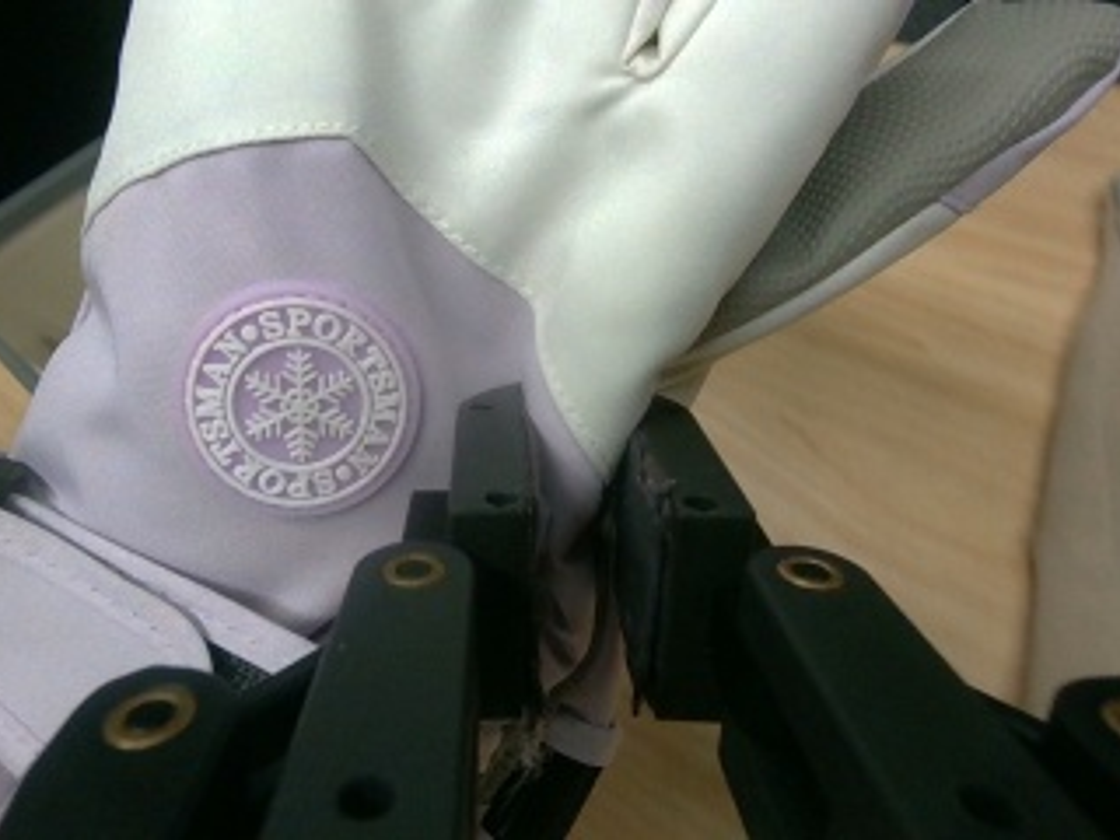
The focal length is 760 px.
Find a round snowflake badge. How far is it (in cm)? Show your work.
Pixel: (299, 404)
Opposite edges: (187, 402), (407, 402)
Apparent span = 407 - 187 = 220 px
Real span: about 2.6 cm
Distance = focal length * real span / apparent span = 760 * 2.6 / 220 = 9.0 cm
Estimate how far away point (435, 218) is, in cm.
8.8
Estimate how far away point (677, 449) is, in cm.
8.8
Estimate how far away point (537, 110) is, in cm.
8.5
